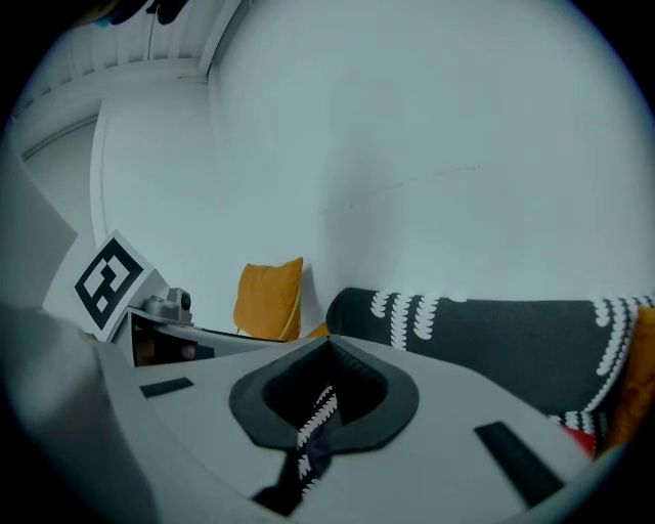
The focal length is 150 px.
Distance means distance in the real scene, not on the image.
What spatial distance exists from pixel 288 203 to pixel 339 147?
0.313 meters

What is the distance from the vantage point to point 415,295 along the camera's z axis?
400 mm

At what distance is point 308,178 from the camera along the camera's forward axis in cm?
51.5

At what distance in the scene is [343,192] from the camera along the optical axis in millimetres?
452

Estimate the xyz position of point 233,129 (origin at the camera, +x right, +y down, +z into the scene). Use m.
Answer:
(-0.628, -0.871, 0.739)

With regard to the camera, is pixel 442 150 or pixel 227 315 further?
pixel 227 315

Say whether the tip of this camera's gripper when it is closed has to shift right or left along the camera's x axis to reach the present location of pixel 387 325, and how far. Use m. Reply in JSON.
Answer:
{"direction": "right", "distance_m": 0.173}

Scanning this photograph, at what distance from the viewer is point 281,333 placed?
0.546 meters

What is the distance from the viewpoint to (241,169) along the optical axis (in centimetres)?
79.8

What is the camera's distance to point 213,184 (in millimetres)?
927

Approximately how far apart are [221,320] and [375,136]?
1.331 meters

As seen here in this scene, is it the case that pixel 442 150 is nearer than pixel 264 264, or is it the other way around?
pixel 442 150

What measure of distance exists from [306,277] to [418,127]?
0.660 metres

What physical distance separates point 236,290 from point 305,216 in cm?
84.3

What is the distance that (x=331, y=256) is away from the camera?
1.871 feet

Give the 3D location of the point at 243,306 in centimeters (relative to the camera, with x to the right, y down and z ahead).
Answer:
(-47.0, 24.9, 76.5)

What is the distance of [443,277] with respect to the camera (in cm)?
34.1

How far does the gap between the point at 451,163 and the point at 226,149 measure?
1.337 metres

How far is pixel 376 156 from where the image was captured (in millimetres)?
350

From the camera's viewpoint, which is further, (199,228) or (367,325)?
(199,228)

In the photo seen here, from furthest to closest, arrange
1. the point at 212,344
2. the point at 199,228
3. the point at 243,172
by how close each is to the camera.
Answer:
1. the point at 199,228
2. the point at 243,172
3. the point at 212,344

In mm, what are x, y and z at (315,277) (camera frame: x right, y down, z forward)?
(-58, 72, 662)

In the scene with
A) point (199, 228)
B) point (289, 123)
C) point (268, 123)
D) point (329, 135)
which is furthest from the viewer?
point (199, 228)

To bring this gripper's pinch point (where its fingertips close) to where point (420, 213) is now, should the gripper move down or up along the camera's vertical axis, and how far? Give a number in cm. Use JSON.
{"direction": "up", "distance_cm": 16.9}

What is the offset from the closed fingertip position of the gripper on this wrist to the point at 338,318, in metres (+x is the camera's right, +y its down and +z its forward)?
(0.040, 0.154, 0.426)

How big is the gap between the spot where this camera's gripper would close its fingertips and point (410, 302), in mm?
360

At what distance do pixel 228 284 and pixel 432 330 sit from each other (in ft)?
3.929
